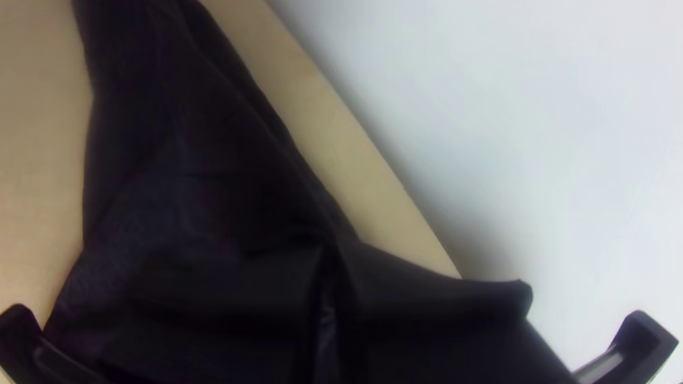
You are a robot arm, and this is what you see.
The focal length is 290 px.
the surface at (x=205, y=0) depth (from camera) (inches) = 10.0
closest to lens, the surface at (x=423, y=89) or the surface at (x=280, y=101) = surface at (x=280, y=101)
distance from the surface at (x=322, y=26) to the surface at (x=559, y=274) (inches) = 21.0
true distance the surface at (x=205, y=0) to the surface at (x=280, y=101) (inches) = 7.0
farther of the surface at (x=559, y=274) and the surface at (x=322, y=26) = surface at (x=322, y=26)
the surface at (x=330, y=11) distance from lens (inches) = 15.2
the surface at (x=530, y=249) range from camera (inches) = 13.1
